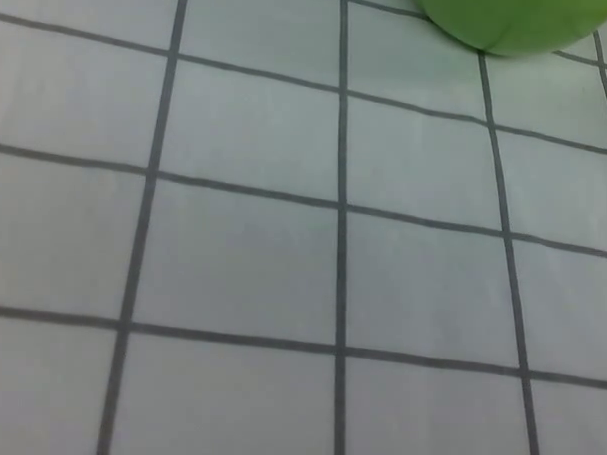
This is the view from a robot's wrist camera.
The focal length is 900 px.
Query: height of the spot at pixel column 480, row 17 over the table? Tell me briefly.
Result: It's 1.8 cm up.
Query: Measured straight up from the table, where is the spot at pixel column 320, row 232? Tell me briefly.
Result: Its height is 0.0 cm.
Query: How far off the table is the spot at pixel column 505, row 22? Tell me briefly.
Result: It's 2.1 cm up.
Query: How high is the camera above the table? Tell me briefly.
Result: It's 17.9 cm up.
